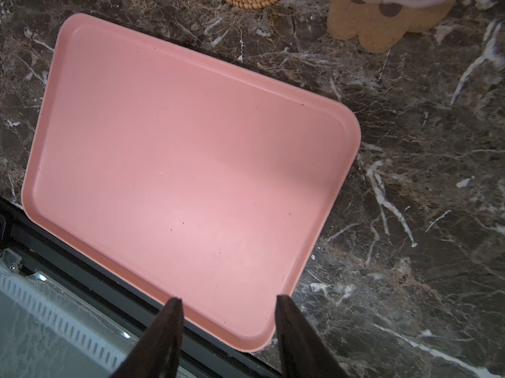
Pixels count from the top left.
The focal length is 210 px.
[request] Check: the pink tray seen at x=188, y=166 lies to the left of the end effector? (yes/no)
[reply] yes
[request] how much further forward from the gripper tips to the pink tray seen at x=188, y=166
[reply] 17.5 centimetres
